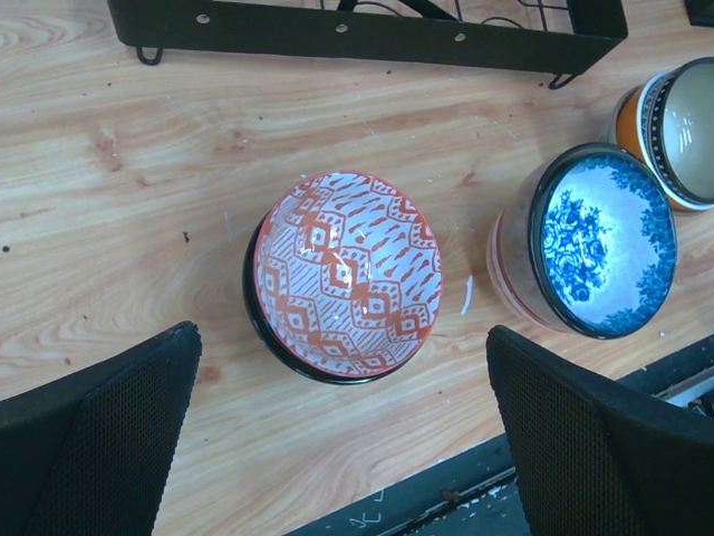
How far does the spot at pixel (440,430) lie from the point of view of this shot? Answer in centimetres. 36.1 cm
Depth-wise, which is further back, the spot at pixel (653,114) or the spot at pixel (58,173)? The spot at pixel (653,114)
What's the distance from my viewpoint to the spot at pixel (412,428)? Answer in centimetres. 35.5 cm
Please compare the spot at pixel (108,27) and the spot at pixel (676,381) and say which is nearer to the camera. The spot at pixel (108,27)
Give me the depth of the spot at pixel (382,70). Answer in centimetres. 41.5 cm
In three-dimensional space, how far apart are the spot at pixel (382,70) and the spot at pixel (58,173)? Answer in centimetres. 26.5 cm
